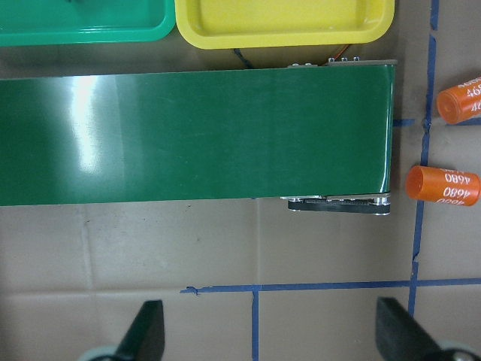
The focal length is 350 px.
If I want the fingers aimed exactly at the orange cylinder near (428, 183), how do I shift them without going forward?
23.1 cm to the right; 2.6 cm up
How far is the orange cylinder near (428, 183) in front of your fingers, counting only the gripper's forward direction?
approx. 29.6 cm
